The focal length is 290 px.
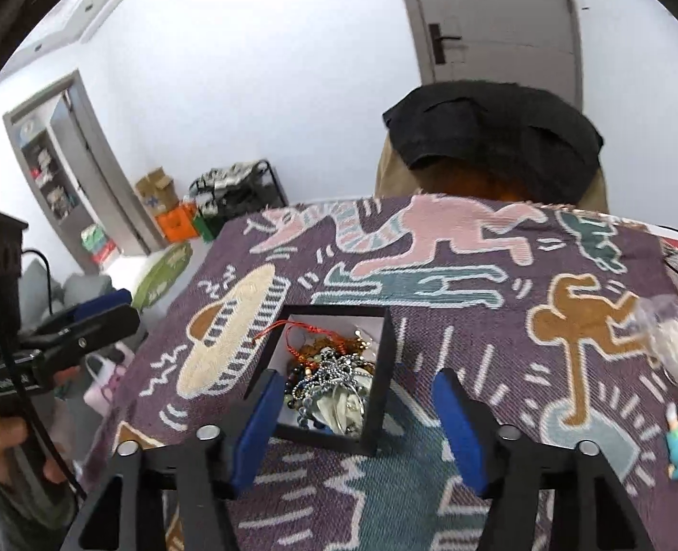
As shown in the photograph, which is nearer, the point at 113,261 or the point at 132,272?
the point at 132,272

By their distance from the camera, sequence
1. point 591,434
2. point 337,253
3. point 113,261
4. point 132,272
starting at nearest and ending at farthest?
1. point 591,434
2. point 337,253
3. point 132,272
4. point 113,261

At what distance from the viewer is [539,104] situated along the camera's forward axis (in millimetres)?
430

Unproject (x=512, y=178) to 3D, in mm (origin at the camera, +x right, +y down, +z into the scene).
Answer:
(341, -202, 492)

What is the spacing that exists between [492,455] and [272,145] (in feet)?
6.433

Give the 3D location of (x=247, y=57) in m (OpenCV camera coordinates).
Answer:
(-0.555, -1.297, 1.329)

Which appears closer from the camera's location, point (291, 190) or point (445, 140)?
point (445, 140)

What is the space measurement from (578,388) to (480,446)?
8.74 inches

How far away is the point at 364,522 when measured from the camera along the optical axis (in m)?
0.165

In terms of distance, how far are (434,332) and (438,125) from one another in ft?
1.416

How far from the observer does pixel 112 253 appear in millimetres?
2828

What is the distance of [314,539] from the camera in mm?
161

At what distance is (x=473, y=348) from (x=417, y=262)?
0.460ft

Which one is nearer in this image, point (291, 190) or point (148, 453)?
point (148, 453)

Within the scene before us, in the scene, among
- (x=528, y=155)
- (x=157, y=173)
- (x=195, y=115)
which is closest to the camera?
(x=528, y=155)

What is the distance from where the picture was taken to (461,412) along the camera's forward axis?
0.263 ft

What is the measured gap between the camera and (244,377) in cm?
29.9

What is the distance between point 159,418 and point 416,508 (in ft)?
0.998

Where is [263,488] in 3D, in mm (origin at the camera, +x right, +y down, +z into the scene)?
(-70, 183, 202)

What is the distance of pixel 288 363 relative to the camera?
27.0 centimetres

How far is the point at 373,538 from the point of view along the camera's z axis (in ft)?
0.503

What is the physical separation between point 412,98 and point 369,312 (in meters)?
0.541

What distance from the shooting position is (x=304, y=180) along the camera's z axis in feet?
6.170
